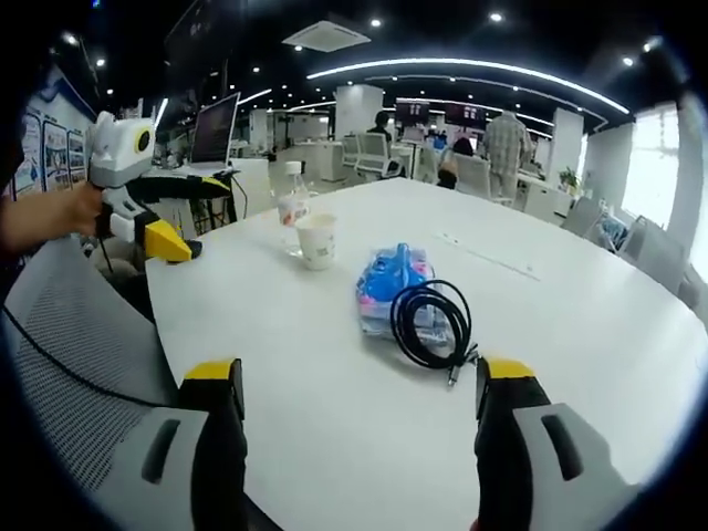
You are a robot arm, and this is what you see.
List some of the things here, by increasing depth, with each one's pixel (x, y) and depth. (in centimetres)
- black coiled cable: [404, 305]; 26.3 cm
- white paper cup: [315, 231]; 36.7 cm
- blue plastic package: [389, 270]; 37.6 cm
- clear plastic bottle: [292, 205]; 39.7 cm
- black computer monitor: [215, 123]; 57.2 cm
- gray mesh chair: [474, 173]; 182.0 cm
- black computer monitor: [470, 116]; 245.1 cm
- gray mesh chair: [374, 159]; 281.5 cm
- black computer monitor: [406, 113]; 314.8 cm

